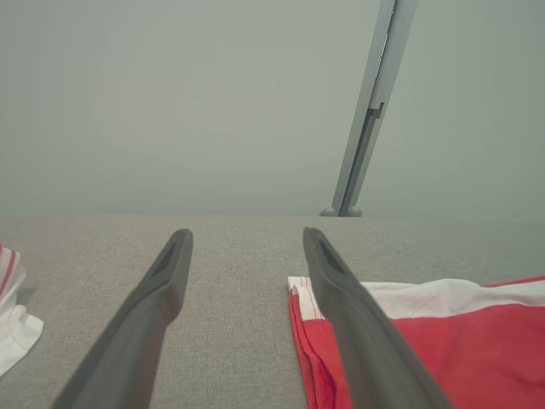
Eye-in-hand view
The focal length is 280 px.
Query: Can you tell me whether the spot at (327, 354) or the spot at (127, 267) is closer to the camera?
Result: the spot at (327, 354)
Query: Camera-wise, the spot at (308, 339) or the spot at (192, 87), which is closer?
Result: the spot at (308, 339)
Query: How far back from the lens is the spot at (318, 261) in centimeters?
Result: 8.8 cm
Query: In this picture, how far from the camera is the spot at (183, 263) in centimeters?
Result: 8.8 cm
Query: The spot at (510, 282) — depth in centimeters?
Result: 31.5 cm
